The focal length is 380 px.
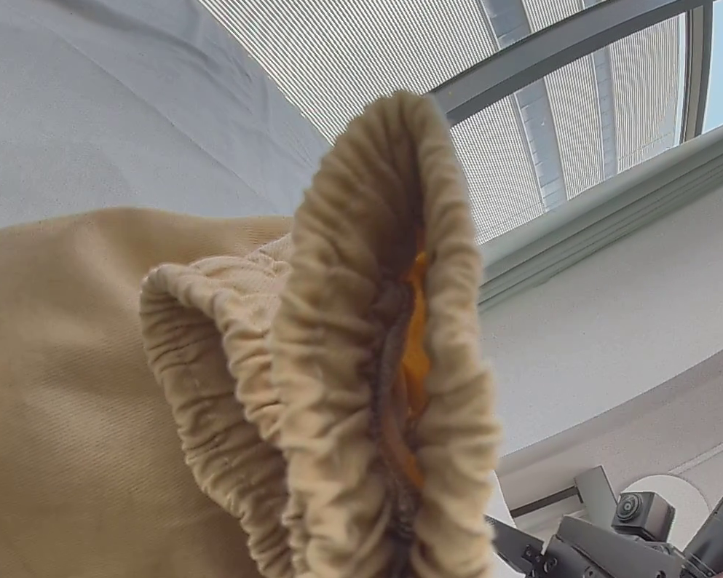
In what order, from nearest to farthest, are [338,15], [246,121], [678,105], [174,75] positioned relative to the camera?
[174,75] < [246,121] < [338,15] < [678,105]

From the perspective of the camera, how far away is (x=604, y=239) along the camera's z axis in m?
1.750

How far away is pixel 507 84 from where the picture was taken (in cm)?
118.1

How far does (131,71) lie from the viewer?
1.188 ft

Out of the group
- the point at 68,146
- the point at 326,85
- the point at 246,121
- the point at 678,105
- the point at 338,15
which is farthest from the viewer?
the point at 678,105

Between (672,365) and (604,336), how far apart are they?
1.198ft

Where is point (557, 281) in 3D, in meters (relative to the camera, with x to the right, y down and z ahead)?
(1.051, -0.060, 1.898)

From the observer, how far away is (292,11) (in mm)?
962

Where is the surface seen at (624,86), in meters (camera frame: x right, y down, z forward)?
(1.067, -0.865, 1.278)

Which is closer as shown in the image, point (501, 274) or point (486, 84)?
point (486, 84)

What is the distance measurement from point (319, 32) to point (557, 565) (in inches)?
51.20

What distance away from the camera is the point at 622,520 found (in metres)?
0.189

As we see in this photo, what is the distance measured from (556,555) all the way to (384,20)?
1.324 meters

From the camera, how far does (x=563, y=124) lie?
54.10 inches

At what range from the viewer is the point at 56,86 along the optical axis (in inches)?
9.84

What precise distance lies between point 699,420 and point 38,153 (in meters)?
2.969

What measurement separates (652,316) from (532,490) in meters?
1.308

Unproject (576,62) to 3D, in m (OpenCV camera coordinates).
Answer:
(0.776, -0.853, 1.176)

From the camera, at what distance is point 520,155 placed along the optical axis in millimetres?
1460

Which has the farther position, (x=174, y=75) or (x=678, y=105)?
(x=678, y=105)

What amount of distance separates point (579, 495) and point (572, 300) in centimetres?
112.6

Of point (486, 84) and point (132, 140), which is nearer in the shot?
point (132, 140)

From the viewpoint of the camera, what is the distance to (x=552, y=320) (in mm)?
1826
